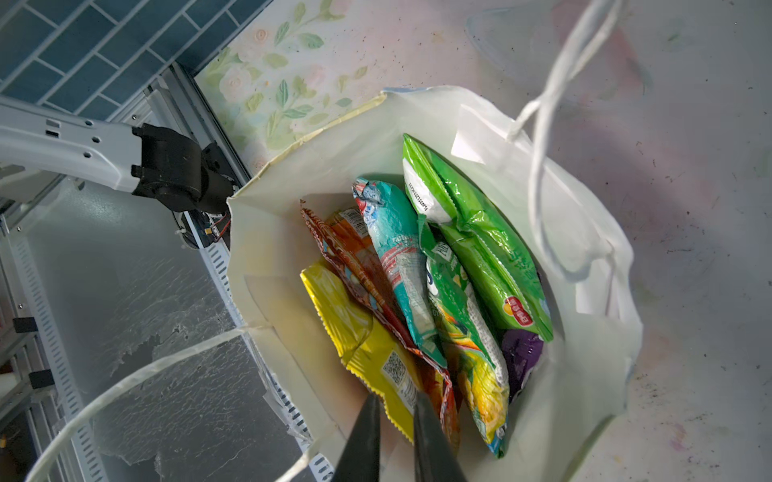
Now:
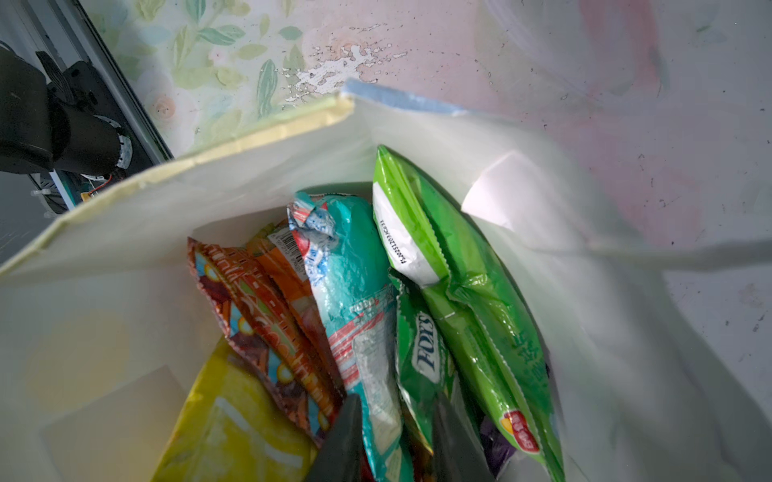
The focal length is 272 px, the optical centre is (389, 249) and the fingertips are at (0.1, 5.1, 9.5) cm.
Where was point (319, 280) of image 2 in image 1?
[372, 223]
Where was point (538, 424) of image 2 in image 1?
[531, 305]
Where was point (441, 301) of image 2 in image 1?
[453, 232]
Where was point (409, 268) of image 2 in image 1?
[430, 212]
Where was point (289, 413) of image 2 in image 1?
[358, 298]
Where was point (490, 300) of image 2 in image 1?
[489, 230]
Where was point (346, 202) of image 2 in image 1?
[387, 183]
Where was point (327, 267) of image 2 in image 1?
[377, 214]
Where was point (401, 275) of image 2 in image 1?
[425, 218]
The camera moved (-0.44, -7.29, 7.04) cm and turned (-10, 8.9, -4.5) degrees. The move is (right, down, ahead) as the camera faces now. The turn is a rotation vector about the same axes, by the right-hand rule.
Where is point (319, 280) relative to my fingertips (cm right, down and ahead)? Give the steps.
Same point in image 1: (372, 223)
Lens distortion: small
With the camera's turn undone = (372, 223) rotated by (10, -8.9, 4.5) degrees = (332, 170)
Shift in y = 170 - 280 = -110 px
Pixels from centre = 170 - 249 = -79 px
Depth = (focal length * move down - pixels from centre * move ahead) / shift = (272 * (-7.29) - (-79) * 7.04) / (-110) = (-1982.88 - (-556.16)) / (-110) = -1426.72 / (-110) = 13.0 cm
Right of the camera = (x - centre x) * depth / focal length = (319 - 389) * 13.0 / 272 = -3.3 cm
Down from the camera = (y - centre y) * depth / focal length = (280 - 249) * 13.0 / 272 = 1.5 cm
Offset = (right, down, depth) - fingertips = (-3.3, 1.5, 13.0) - (0.1, 5.1, 9.5) = (-3.4, -3.6, 3.5) cm
Between the fingers? no
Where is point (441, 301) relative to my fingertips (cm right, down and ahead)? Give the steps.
Same point in image 1: (453, 232)
Lens distortion: small
With the camera's turn undone = (453, 232) rotated by (10, -8.9, 4.5) degrees = (414, 188)
Shift in y = 188 - 301 = -113 px
Pixels from centre = 188 - 249 = -61 px
Depth = (focal length * move down - pixels from centre * move ahead) / shift = (272 * (-7.29) - (-61) * 7.04) / (-113) = (-1982.88 - (-429.44)) / (-113) = -1553.44 / (-113) = 13.7 cm
Right of the camera: about 2.6 cm
Down from the camera: about 2.4 cm
Offset = (right, down, depth) - fingertips = (2.6, 2.4, 13.7) - (0.1, 5.1, 9.5) = (2.5, -2.7, 4.2) cm
Between the fingers? no
